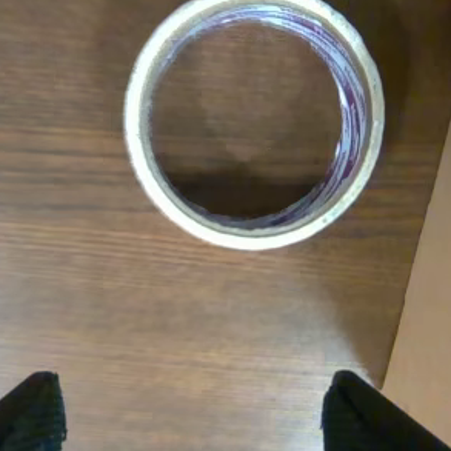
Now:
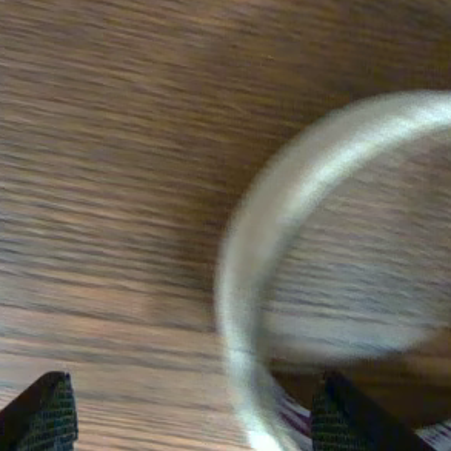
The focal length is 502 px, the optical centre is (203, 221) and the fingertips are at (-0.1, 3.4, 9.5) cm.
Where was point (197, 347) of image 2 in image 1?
[122, 168]
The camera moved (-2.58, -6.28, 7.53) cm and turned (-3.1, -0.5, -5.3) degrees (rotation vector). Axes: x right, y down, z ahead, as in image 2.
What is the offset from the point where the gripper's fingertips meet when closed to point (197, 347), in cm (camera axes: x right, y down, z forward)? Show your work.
Match in image 1: (122, 168)
Lens distortion: small
Corrected for the turn = (122, 168) rotated by (3.1, 0.5, 5.3) degrees = (132, 133)
Parallax in y = 133 − 347 = -214 px
Pixels from centre = 133 − 221 = -88 px
Depth = (focal length × move down − pixels from centre × move ahead) / parallax = (502 × (-6.28) − (-88) × 7.53) / (-214) = (-3152.56 − (-662.64)) / (-214) = -2489.92 / (-214) = 11.6 cm
Right of the camera = (x − centre x) × depth / focal length = (197 − 203) × 11.6 / 502 = -0.1 cm
Down from the camera = (y − centre y) × depth / focal length = (347 − 221) × 11.6 / 502 = 2.9 cm
From the fingertips = (right, down, depth) − fingertips = (-0.1, 2.9, 11.6) − (-0.1, 3.4, 9.5) = (0.0, -0.5, 2.1) cm
Between the fingers? no
